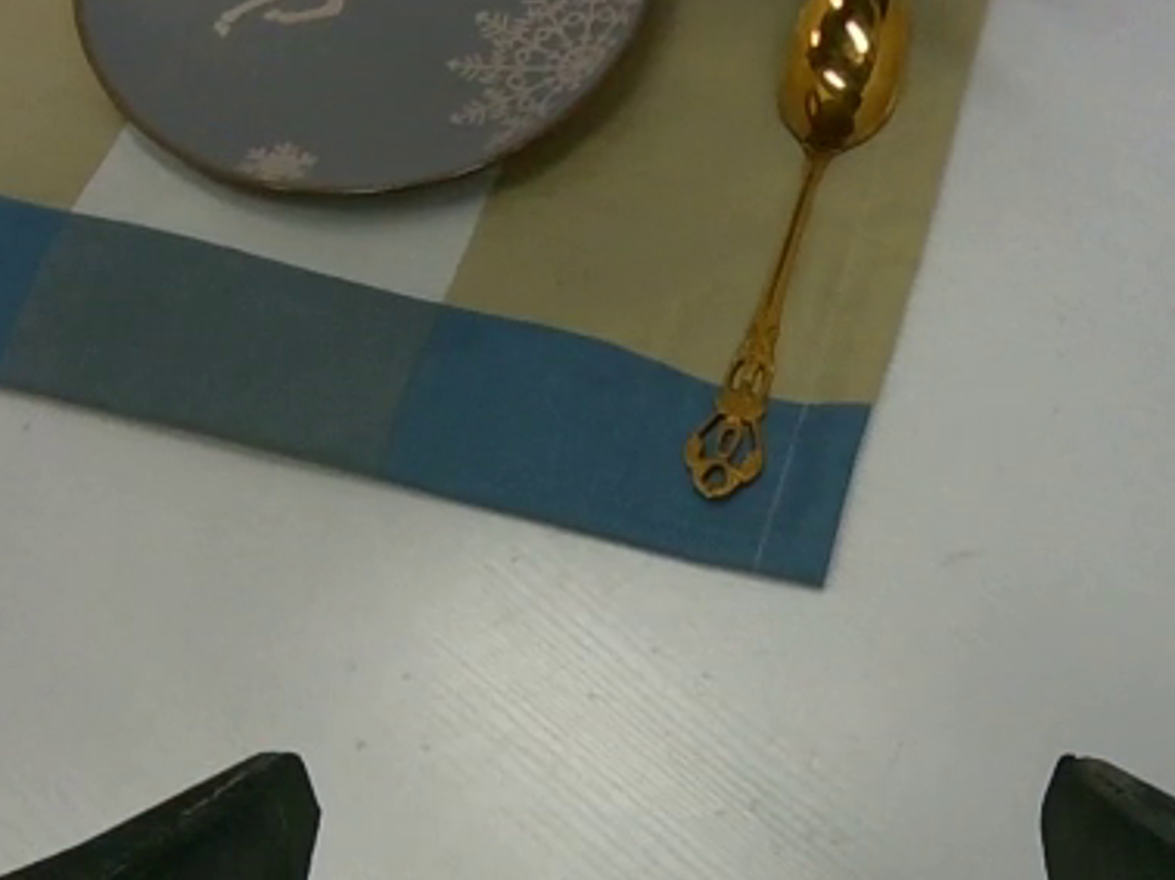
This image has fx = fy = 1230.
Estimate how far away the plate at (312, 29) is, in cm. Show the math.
Actual size ≈ 20.0 cm
Edges: (79, 29), (638, 29)
Apparent size = 638 − 79 = 559 px
Distance = focal length × actual size ÷ apparent size = 1230 × 20.0 ÷ 559 = 44.0 cm
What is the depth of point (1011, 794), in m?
0.361
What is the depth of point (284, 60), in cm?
43.7
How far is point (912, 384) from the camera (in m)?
0.403
